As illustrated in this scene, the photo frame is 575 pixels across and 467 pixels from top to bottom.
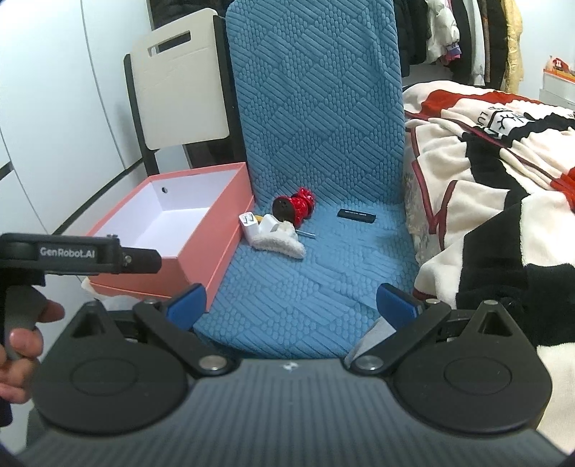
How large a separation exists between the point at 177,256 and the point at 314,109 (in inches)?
15.51

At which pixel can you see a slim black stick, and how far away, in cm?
(356, 214), 56.0 cm

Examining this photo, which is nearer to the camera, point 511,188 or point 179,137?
point 511,188

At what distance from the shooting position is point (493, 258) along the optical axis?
20.4cm

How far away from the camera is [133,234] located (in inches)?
24.24

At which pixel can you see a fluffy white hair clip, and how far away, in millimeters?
[282, 244], 488 millimeters

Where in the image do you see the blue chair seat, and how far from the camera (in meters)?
[306,287], 0.427 meters

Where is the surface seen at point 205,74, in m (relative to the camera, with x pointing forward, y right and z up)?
(0.538, -0.203, 0.349)

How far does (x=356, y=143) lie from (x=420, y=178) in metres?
0.198

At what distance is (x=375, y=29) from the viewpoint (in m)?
0.404

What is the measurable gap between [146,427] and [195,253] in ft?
1.255

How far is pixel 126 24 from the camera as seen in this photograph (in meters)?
0.612

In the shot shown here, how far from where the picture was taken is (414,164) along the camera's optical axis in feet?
1.273

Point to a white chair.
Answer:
(179, 83)

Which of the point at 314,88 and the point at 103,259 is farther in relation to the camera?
the point at 314,88

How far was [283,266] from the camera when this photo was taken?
473 mm

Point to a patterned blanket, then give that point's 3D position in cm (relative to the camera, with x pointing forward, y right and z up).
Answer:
(503, 172), at (28.1, 30.0, 6.9)

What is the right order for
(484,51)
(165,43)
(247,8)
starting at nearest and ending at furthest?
(247,8) → (165,43) → (484,51)

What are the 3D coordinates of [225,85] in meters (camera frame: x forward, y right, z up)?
(0.536, -0.148, 0.310)

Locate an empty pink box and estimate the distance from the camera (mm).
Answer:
(172, 230), 640 mm

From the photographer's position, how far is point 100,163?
64.8cm

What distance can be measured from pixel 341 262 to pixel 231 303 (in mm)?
203

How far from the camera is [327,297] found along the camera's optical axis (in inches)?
15.88
